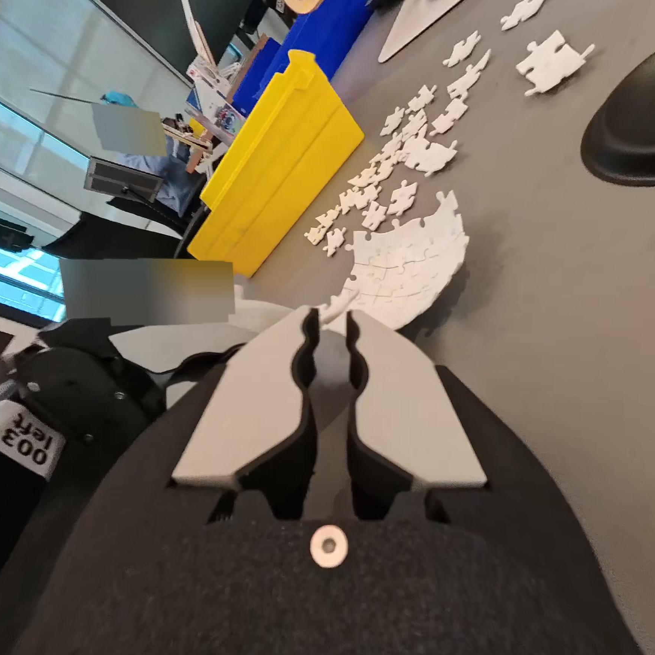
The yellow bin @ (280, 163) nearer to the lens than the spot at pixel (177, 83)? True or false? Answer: true
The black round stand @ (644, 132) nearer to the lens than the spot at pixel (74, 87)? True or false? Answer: true
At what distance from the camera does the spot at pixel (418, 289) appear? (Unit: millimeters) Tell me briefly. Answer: The distance between the lens and the spot at pixel (418, 289) is 219 mm.
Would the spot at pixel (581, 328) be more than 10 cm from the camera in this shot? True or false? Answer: true
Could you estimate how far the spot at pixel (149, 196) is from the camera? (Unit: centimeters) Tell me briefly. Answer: The range from the camera to the spot at pixel (149, 196) is 173.0 cm.
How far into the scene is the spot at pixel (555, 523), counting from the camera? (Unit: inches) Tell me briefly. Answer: The spot at pixel (555, 523) appears at a camera distance of 2.1 in.
